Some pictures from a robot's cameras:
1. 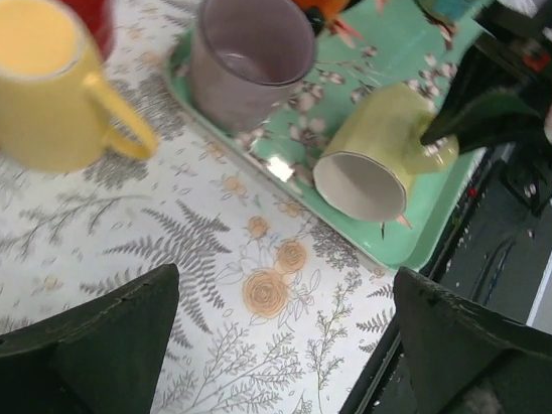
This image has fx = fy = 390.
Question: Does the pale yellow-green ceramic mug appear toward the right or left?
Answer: right

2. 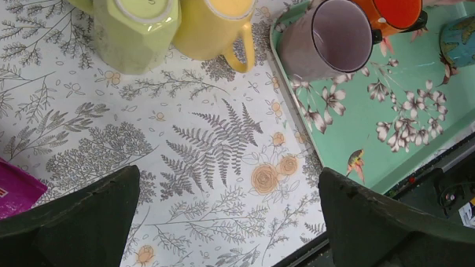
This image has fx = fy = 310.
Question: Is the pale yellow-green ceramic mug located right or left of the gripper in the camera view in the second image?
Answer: left

